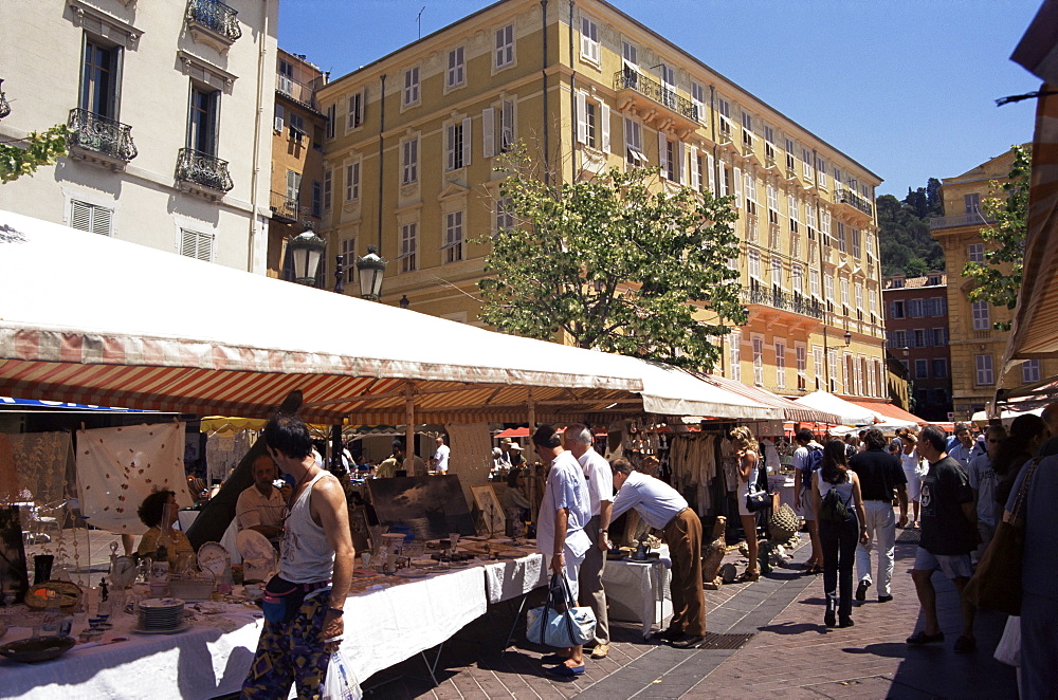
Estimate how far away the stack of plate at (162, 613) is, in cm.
395.3
